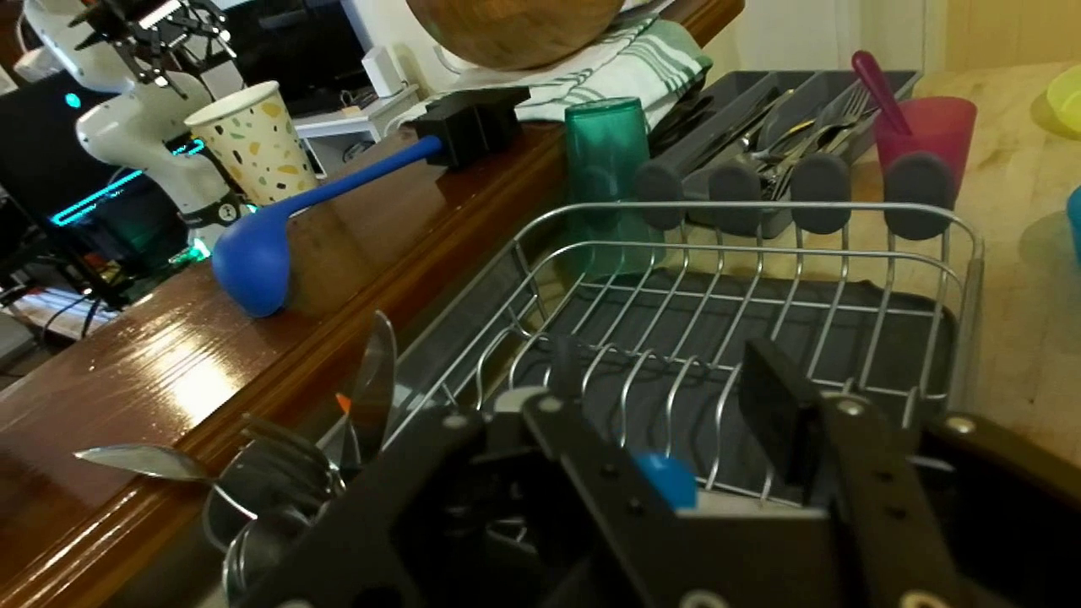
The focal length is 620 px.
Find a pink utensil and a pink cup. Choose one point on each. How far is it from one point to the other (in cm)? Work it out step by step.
Pink utensil: at (865, 64), depth ~ 55.5 cm
Pink cup: at (940, 116), depth ~ 53.3 cm
Difference in the image plane ~ 7.6 cm
Depth difference = 55.5 - 53.3 = 2.2 cm
Distance = sqrt(difference in the image plane**2 + depth difference**2) = sqrt(7.6**2 + 2.2**2) = 7.9 cm
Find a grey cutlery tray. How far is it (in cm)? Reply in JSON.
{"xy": [670, 180], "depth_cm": 48.3}
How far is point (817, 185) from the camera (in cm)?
42.4
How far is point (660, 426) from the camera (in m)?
0.395
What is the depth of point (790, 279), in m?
0.491
